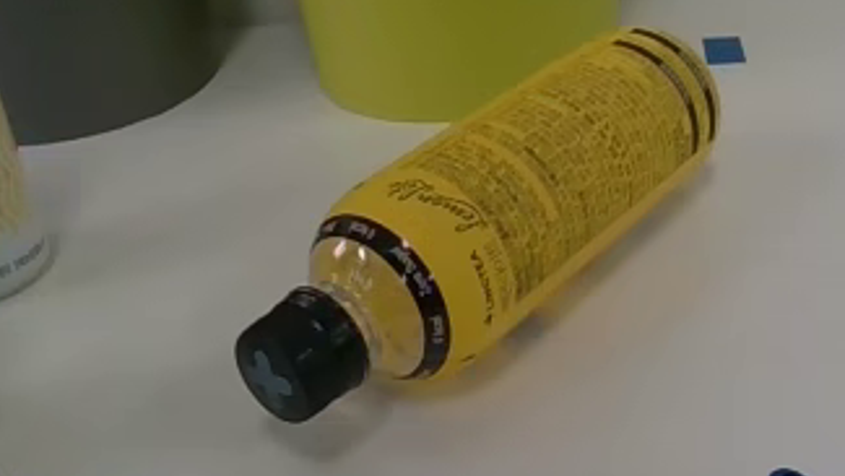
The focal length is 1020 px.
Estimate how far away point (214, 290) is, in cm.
38.1
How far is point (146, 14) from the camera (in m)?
0.525
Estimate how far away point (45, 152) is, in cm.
52.4
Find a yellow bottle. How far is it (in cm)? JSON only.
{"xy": [445, 251], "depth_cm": 28.2}
